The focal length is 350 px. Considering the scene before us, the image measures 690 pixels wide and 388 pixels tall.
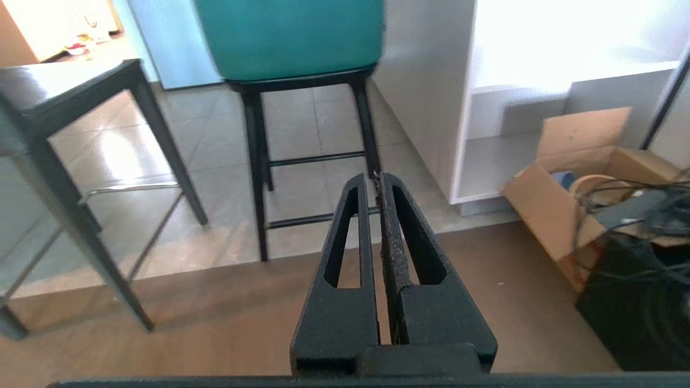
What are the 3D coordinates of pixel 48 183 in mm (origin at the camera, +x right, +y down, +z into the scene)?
(-551, -23, 636)

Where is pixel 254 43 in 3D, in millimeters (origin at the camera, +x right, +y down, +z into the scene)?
(-184, -298, 683)

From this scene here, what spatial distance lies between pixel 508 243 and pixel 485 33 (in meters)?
0.60

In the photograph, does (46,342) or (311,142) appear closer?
(46,342)

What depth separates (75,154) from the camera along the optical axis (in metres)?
1.74

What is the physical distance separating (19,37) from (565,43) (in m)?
3.71

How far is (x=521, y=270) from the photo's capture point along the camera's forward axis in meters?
0.97

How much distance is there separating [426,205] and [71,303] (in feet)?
3.68

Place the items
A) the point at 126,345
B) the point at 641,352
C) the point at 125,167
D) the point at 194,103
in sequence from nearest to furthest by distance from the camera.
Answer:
the point at 641,352, the point at 126,345, the point at 125,167, the point at 194,103

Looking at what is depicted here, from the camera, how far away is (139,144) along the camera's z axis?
1.76 metres

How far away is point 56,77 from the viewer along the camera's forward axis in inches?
31.08

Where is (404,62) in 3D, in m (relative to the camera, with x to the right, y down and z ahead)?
(0.209, -0.500, 1.312)

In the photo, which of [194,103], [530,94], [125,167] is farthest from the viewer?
[194,103]

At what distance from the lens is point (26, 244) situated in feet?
3.97

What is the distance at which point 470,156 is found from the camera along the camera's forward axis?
3.962 feet

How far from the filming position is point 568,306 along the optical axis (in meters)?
0.87

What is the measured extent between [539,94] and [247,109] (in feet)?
3.32

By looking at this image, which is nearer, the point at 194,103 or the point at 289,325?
the point at 289,325

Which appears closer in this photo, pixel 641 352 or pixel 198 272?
pixel 641 352

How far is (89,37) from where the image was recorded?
3494mm

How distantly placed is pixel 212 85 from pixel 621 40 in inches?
87.29

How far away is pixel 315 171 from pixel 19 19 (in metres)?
3.12

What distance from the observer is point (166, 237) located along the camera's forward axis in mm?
1186
